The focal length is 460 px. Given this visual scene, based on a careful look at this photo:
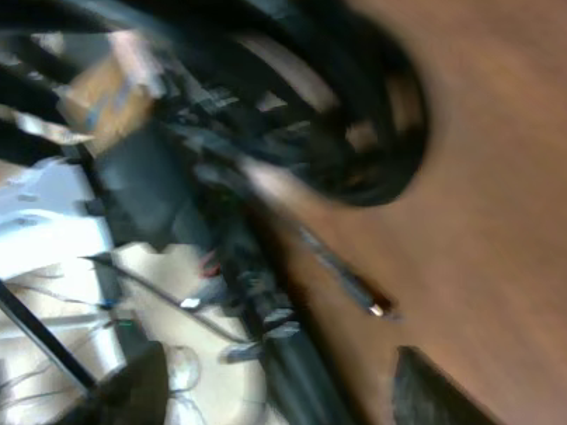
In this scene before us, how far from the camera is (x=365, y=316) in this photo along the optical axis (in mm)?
392

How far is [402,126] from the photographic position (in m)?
0.394

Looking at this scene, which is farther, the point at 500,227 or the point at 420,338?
the point at 420,338

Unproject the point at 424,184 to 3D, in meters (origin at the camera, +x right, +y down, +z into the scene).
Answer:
(0.117, -0.023, 0.378)

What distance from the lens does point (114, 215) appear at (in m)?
0.322

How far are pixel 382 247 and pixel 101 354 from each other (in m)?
1.568

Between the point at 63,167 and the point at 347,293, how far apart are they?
0.250 m

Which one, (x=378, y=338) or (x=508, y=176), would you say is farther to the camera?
(x=378, y=338)

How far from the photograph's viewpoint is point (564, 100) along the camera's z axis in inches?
13.01

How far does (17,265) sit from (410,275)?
0.295 meters

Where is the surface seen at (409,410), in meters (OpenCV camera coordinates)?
(0.023, 0.035, 0.082)

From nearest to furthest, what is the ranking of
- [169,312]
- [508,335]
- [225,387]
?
[508,335] → [225,387] → [169,312]

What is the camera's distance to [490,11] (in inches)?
14.34

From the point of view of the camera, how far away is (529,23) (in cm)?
34.8

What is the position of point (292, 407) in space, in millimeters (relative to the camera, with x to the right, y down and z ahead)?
(8, 169, 397)

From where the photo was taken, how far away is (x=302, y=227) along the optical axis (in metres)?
0.434

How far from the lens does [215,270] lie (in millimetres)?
435

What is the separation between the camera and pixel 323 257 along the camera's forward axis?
419 mm

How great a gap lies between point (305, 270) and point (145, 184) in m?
0.172

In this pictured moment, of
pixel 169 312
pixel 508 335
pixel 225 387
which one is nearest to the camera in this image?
pixel 508 335

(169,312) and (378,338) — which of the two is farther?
(169,312)

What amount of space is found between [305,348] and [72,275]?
167.3 cm

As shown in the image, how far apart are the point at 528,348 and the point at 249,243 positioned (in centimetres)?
24.3
